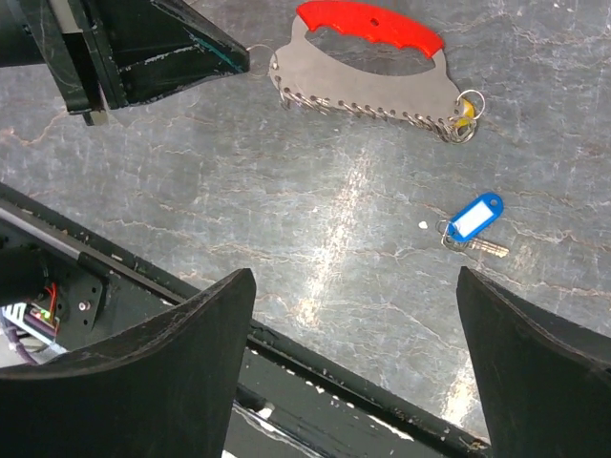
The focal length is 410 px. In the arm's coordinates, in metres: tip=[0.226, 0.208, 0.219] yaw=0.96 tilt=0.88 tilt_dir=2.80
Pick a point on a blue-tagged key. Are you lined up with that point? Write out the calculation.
Blue-tagged key: pixel (478, 215)
Spot straight below the gripper: (430, 239)
Gap right in the image ≈ 0.039 m
Gap up in the image ≈ 0.021 m
Image right, in the arm's axes = (cos(yaw), sin(yaw)) = (cos(0.96), sin(0.96)) = (0.574, 0.819)
Image up, in the arm's axes = (-sin(yaw), cos(yaw)) = (-0.819, 0.574)
Move = gap right × image right + gap up × image up = 0.039 × (0.574, 0.819) + 0.021 × (-0.819, 0.574) = (0.005, 0.044) m
New position = tip + move = (0.226, 0.208) + (0.005, 0.044) = (0.231, 0.252) m
Length of the move = √(0.005² + 0.044²) = 0.044 m
Lined up (within 0.02 m)? 0.044 ≥ 0.02, so no
